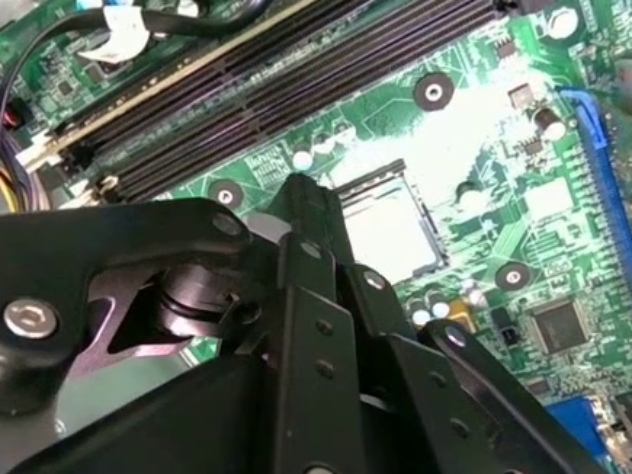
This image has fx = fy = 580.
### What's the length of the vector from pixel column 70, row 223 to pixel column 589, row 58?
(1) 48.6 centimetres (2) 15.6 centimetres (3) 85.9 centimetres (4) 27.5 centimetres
2

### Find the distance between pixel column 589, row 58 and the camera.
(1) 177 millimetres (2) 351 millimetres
1

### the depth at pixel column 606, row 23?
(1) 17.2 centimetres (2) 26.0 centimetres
1

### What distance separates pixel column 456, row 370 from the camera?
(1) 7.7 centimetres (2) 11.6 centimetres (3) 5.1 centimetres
2

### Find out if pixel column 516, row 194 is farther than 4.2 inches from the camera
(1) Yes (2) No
1

